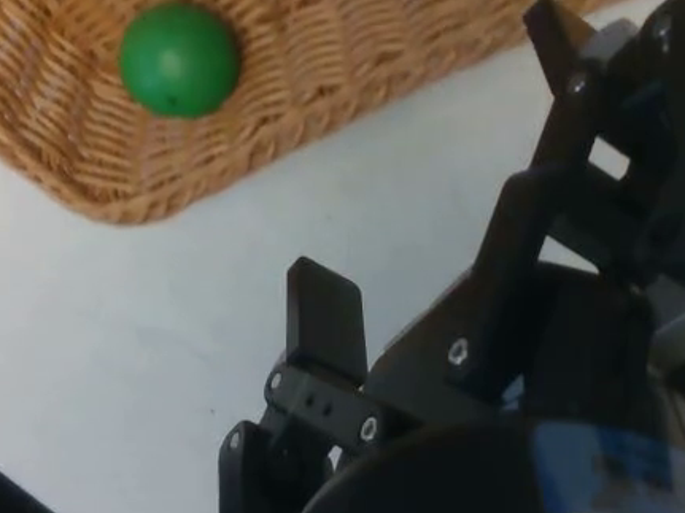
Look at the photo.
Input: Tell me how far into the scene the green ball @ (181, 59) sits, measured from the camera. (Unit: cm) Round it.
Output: Approx. 35 centimeters
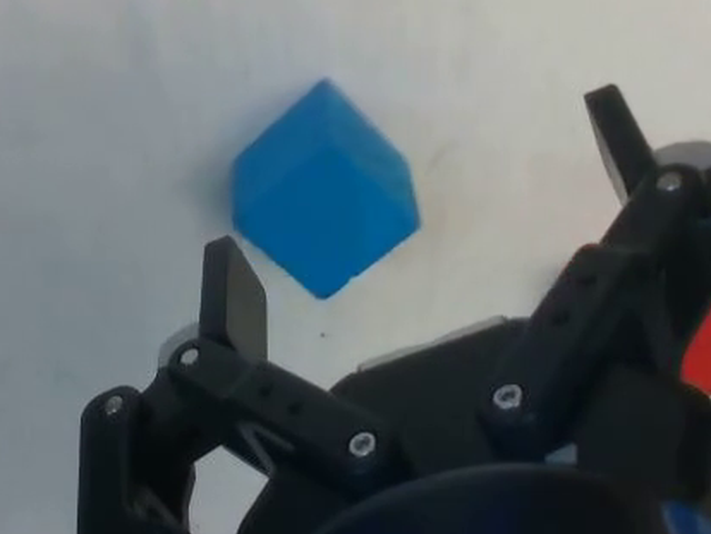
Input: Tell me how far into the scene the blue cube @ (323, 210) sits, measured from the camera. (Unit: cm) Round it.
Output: Approx. 37 centimeters
